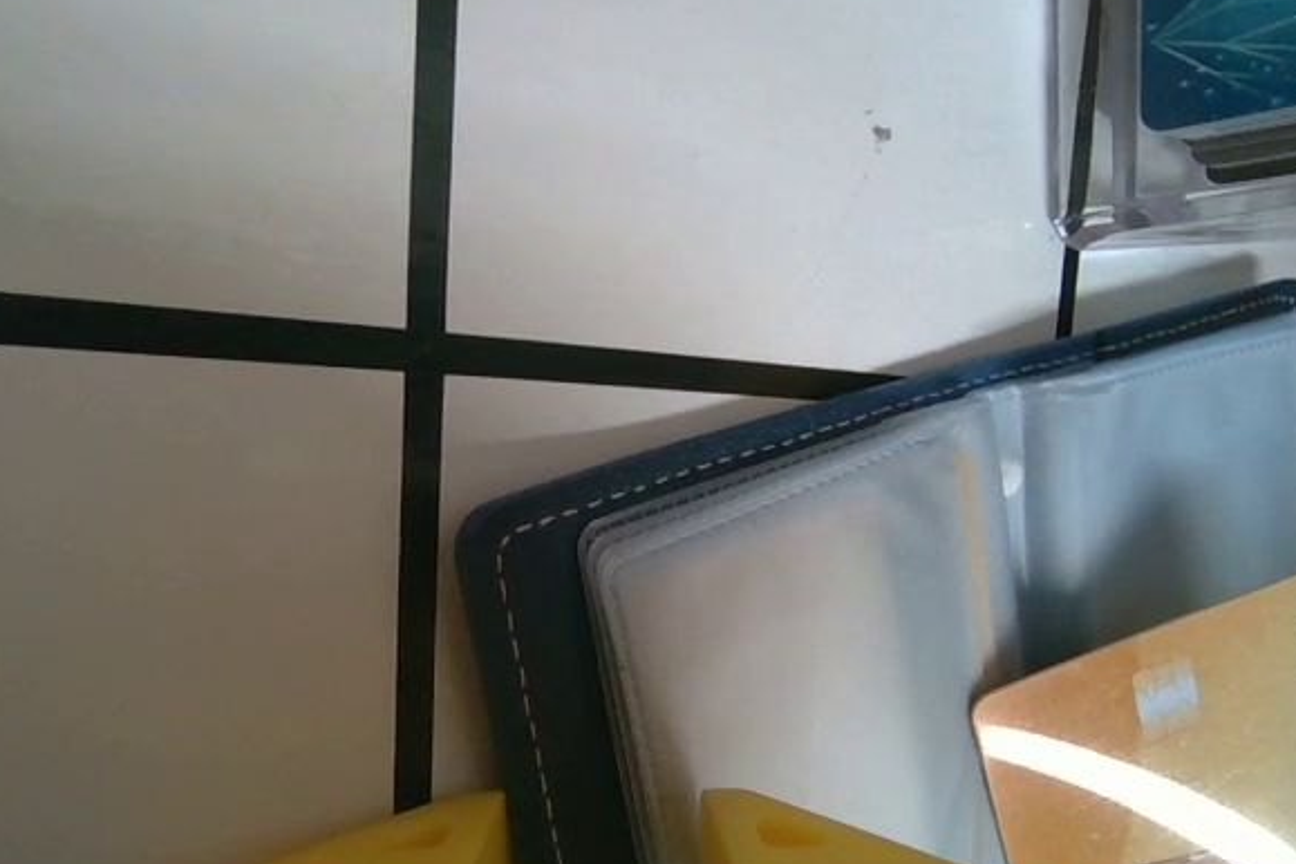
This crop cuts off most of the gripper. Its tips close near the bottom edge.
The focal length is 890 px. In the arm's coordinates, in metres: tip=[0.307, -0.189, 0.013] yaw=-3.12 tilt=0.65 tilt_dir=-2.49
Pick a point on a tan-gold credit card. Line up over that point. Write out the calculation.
Tan-gold credit card: pixel (1149, 764)
Where the gripper would land: (604, 829)
Gap right in the picture ~ 0.081 m
Gap up in the picture ~ -0.006 m, after correcting for the viewing angle (in raw pixels, the point is above the landing spot)
Picture right, in the arm's axes = (cos(yaw), sin(yaw)) = (cos(-3.12), sin(-3.12)) = (-1.000, -0.022)
Picture up, in the arm's axes = (-sin(yaw), cos(yaw)) = (0.022, -1.000)
Move = gap right * picture right + gap up * picture up = 0.081 * (-1.000, -0.022) + (-0.006) * (0.022, -1.000) = (-0.081, 0.004) m
Goal = tip + move = (0.307, -0.189) + (-0.081, 0.004) = (0.226, -0.185) m
Distance to move = sqrt((-0.081)**2 + 0.004**2) = 0.081 m
Lined up before moving (within 0.02 m)? 0.081 >= 0.02, so no
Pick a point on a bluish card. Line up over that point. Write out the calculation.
Bluish card: pixel (1225, 25)
Where the gripper would land: (604, 829)
Gap right in the picture ~ 0.086 m
Gap up in the picture ~ 0.094 m
Picture right, in the arm's axes = (cos(yaw), sin(yaw)) = (cos(-3.12), sin(-3.12)) = (-1.000, -0.022)
Picture up, in the arm's axes = (-sin(yaw), cos(yaw)) = (0.022, -1.000)
Move = gap right * picture right + gap up * picture up = 0.086 * (-1.000, -0.022) + 0.094 * (0.022, -1.000) = (-0.084, -0.096) m
Goal = tip + move = (0.307, -0.189) + (-0.084, -0.096) = (0.223, -0.285) m
Distance to move = sqrt((-0.084)**2 + (-0.096)**2) = 0.128 m
Lined up before moving (within 0.02 m)? 0.128 >= 0.02, so no
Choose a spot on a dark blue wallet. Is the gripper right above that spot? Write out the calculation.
Dark blue wallet: pixel (518, 547)
Where the gripper would land: (604, 829)
Gap right in the picture ~ -0.009 m
Gap up in the picture ~ 0.030 m
Picture right, in the arm's axes = (cos(yaw), sin(yaw)) = (cos(-3.12), sin(-3.12)) = (-1.000, -0.022)
Picture up, in the arm's axes = (-sin(yaw), cos(yaw)) = (0.022, -1.000)
Move = gap right * picture right + gap up * picture up = -0.009 * (-1.000, -0.022) + 0.030 * (0.022, -1.000) = (0.010, -0.030) m
Goal = tip + move = (0.307, -0.189) + (0.010, -0.030) = (0.317, -0.219) m
Distance to move = sqrt(0.010**2 + (-0.030)**2) = 0.032 m
Lined up (within 0.02 m)? 0.032 >= 0.02, so no
